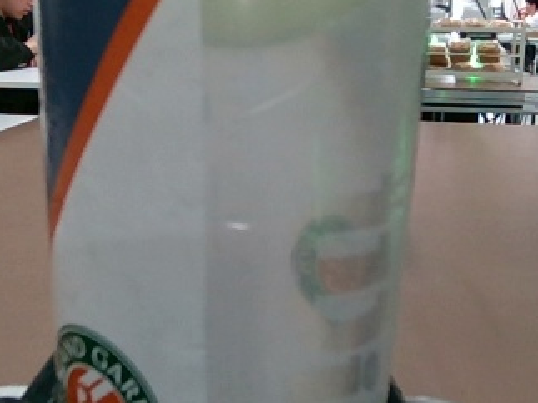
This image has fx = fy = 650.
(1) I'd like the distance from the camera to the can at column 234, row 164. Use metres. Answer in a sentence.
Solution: Looking through the camera, the can at column 234, row 164 is about 0.084 m away.
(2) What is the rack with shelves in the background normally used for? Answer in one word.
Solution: Storage
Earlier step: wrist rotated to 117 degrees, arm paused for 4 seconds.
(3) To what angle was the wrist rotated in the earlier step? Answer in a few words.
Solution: 117 degrees
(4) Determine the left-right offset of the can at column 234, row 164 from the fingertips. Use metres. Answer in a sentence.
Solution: With respect to the gripper tips, the lateral displacement of the can at column 234, row 164 is 0.007 m to the right.
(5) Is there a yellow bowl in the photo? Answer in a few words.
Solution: No, there isn't one.
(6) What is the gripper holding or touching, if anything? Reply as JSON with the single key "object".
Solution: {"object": "clear tube with a white, blue and orange label"}
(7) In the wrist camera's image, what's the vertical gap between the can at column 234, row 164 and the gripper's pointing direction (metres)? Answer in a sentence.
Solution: Aligning the fingers with the can at column 234, row 164, as seen in the wrist camera, takes a vertical move of 0.066 m up.
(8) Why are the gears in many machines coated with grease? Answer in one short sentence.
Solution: Grease reduces friction and wear between the gear teeth.
